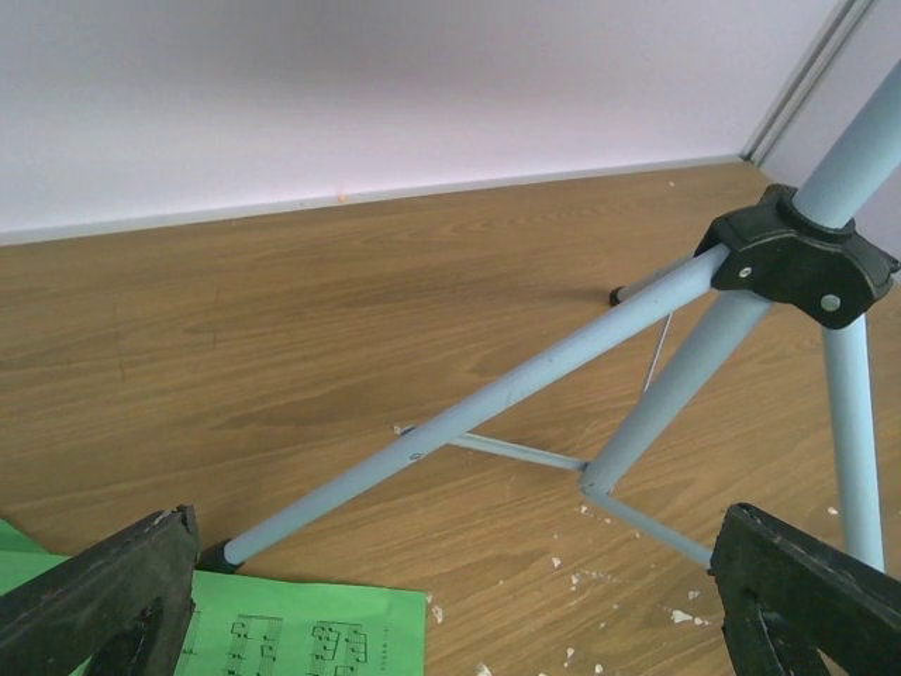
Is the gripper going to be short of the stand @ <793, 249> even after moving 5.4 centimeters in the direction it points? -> yes
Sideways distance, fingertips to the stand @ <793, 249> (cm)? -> 12.4 right
